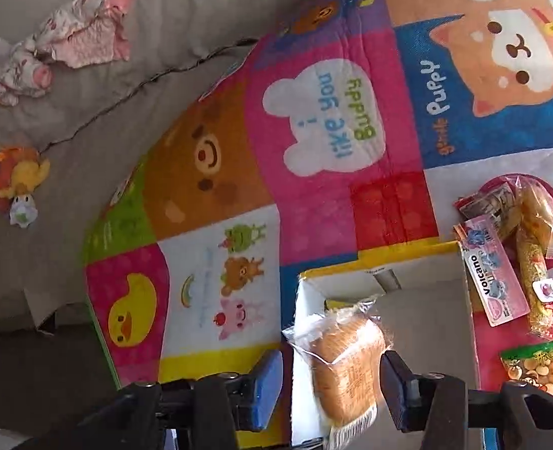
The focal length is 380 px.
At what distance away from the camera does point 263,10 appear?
0.889 metres

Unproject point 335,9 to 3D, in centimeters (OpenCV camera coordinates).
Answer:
(7.1, -30.6, 46.2)

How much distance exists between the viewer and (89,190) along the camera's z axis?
1.002 meters

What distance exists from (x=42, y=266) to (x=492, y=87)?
1197mm

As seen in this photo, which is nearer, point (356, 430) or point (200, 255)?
point (356, 430)

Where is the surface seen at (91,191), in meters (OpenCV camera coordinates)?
(-0.540, -0.110, 0.995)

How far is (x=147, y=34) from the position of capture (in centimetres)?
96.4

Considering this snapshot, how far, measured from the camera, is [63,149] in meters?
1.229

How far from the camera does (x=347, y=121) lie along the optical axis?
42.6 centimetres

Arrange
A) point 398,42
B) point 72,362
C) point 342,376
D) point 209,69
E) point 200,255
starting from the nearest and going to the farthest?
1. point 342,376
2. point 398,42
3. point 200,255
4. point 209,69
5. point 72,362

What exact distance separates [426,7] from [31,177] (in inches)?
51.73

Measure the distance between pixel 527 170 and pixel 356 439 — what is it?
15.00 inches

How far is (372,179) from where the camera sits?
1.536ft

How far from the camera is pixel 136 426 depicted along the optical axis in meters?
0.066

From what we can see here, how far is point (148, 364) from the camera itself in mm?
507

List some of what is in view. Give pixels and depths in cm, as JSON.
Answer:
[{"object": "long bag", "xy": [534, 252], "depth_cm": 31.8}, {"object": "pink Volcano pack", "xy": [494, 283], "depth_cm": 32.9}, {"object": "grey sofa", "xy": [123, 70], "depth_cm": 105.9}, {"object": "box", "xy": [468, 313], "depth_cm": 32.0}, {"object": "colourful patchwork play mat", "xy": [335, 131], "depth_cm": 43.6}, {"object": "nut bag", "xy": [539, 366], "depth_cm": 27.5}]

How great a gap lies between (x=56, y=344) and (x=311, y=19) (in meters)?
1.383

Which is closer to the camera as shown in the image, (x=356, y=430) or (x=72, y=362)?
(x=356, y=430)
